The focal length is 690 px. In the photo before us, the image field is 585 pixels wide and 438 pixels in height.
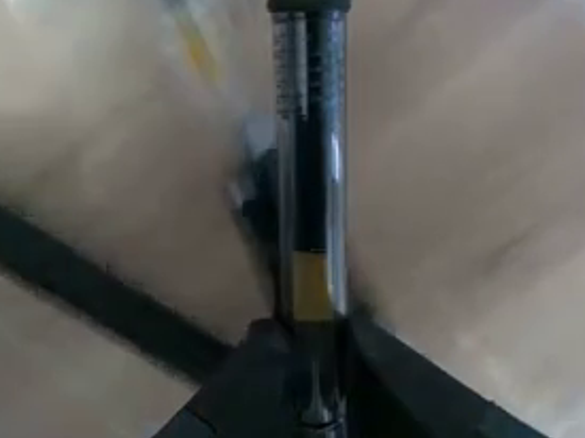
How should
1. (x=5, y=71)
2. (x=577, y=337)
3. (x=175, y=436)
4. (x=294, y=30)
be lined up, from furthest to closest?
(x=577, y=337) → (x=5, y=71) → (x=294, y=30) → (x=175, y=436)

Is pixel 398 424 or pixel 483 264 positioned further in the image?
pixel 483 264

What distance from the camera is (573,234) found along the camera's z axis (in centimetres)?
14.1

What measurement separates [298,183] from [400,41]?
0.152 ft

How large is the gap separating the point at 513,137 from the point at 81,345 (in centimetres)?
9.3

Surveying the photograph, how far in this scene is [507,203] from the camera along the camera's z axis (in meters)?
0.138

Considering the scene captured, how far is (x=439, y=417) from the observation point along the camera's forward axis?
72mm

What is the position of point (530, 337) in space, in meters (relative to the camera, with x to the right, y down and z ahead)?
(0.049, 0.024, 0.145)

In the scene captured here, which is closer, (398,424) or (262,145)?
(398,424)

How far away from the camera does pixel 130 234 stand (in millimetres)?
130

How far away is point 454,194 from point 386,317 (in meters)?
0.028

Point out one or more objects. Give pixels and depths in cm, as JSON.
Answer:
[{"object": "black pen", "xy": [305, 120], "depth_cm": 9.4}]

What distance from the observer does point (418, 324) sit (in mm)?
141

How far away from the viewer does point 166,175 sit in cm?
12.8

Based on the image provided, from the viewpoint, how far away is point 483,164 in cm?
13.5

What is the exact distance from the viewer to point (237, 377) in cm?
8.2

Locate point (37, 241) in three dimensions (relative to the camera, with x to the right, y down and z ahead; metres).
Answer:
(-0.046, 0.004, 0.121)

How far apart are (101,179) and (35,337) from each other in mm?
34
